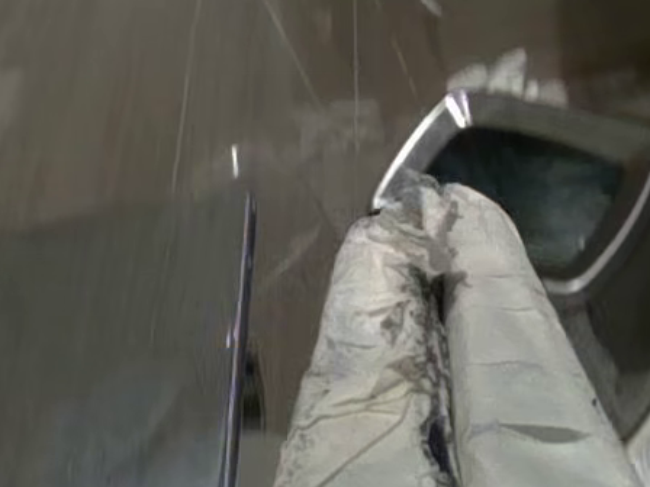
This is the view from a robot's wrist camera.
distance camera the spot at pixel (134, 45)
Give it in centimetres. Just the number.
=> 47.6
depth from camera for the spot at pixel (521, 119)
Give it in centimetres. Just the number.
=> 85.8
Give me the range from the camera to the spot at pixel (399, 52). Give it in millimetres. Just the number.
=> 1279
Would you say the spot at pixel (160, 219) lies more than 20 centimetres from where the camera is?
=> Yep
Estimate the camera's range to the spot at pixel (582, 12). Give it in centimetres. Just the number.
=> 119.6
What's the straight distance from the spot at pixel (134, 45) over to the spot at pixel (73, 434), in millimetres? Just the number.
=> 276
